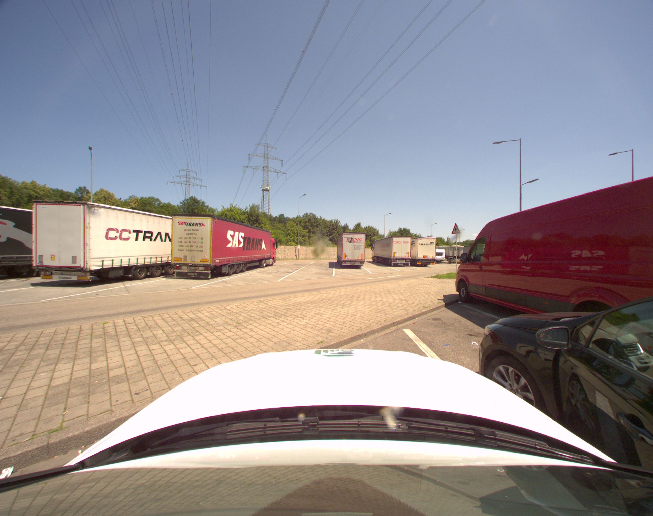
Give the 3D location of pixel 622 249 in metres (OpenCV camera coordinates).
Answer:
(3.98, -0.10, 3.33)

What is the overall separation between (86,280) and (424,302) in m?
15.2

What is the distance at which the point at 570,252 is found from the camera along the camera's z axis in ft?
13.5

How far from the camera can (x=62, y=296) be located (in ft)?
31.7

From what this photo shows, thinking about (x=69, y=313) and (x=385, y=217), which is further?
(x=385, y=217)

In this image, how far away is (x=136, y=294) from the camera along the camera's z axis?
10408 millimetres

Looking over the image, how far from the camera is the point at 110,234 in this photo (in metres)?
12.6

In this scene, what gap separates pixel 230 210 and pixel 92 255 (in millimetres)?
34002

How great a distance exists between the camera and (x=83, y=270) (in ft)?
37.6

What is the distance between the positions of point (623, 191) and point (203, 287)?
46.5ft

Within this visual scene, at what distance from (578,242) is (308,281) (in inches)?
476

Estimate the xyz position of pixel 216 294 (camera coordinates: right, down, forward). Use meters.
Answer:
(-4.63, 1.51, 9.87)

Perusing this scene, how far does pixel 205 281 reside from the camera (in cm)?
1457

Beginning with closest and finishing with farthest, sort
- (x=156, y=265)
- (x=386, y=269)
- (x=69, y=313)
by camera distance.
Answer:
(x=69, y=313) < (x=156, y=265) < (x=386, y=269)

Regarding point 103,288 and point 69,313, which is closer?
point 69,313

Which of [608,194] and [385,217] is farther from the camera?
[385,217]

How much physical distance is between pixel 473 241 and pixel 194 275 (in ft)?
49.4

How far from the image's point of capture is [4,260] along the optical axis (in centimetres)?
1324

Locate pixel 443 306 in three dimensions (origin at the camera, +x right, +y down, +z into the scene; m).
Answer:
(3.41, 1.49, 7.38)

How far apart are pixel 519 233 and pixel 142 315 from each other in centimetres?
931

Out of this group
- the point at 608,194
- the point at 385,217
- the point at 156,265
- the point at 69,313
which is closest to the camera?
the point at 608,194

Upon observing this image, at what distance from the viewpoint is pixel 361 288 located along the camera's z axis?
10.4 m

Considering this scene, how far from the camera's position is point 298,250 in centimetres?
4930
